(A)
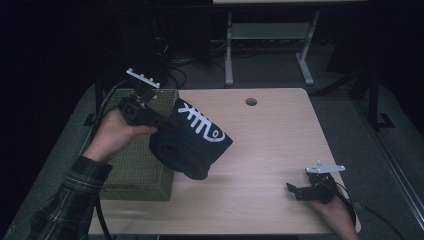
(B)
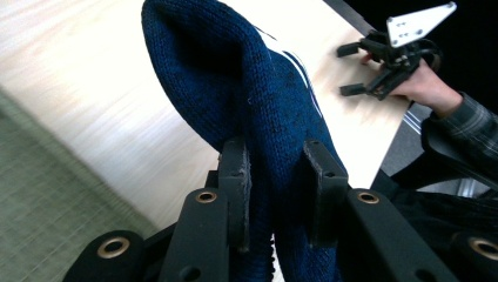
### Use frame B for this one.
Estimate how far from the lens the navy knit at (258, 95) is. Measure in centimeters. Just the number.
9.1

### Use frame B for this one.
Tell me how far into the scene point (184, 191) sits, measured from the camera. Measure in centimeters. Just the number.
33.0

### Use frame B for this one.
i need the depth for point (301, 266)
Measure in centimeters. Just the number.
9.1

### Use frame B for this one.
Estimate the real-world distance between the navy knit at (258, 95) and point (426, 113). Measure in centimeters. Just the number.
179.3

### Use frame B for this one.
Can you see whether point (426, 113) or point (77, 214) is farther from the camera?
point (426, 113)

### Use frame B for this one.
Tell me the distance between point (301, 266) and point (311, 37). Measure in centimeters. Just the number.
48.8

